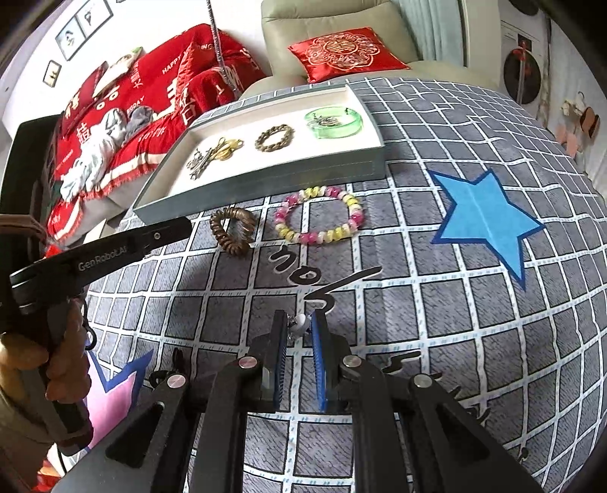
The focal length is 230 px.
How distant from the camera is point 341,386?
0.072 metres

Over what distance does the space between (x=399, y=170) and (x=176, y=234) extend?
0.205 meters

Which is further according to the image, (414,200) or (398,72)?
(398,72)

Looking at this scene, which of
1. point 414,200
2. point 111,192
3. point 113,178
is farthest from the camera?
point 111,192

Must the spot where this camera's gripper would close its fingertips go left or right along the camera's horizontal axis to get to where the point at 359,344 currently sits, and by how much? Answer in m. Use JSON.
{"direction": "right", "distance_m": 0.037}

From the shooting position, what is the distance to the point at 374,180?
198mm

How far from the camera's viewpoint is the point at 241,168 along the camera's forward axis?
25.9 cm

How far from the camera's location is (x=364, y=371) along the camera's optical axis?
73mm

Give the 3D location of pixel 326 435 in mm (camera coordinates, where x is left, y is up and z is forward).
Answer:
(-17, -101, 106)

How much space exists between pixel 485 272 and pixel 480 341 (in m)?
0.051

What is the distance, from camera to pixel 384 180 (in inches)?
7.68

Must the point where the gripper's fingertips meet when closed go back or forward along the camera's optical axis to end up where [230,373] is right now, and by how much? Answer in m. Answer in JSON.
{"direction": "back", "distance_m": 0.057}

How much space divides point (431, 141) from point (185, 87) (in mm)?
942

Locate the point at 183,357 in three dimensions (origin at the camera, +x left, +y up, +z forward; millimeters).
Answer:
(87, -76, 153)

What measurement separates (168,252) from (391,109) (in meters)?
0.351

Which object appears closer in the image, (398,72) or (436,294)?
(436,294)

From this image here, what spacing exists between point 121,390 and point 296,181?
0.258 meters

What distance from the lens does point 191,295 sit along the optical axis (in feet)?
0.597

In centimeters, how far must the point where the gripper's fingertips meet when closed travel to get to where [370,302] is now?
4.9

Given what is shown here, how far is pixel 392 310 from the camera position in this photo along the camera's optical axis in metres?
0.136

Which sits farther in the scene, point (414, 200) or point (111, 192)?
point (111, 192)

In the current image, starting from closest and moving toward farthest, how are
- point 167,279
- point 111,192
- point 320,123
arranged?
point 167,279 < point 320,123 < point 111,192

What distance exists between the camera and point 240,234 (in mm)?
203

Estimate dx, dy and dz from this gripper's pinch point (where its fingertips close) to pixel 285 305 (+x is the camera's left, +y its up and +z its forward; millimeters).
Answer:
(9, 5, 28)

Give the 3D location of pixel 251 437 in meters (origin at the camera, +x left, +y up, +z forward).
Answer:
(0.029, -0.111, 0.113)

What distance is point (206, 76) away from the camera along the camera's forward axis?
26.40 inches

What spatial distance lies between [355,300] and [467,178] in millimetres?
168
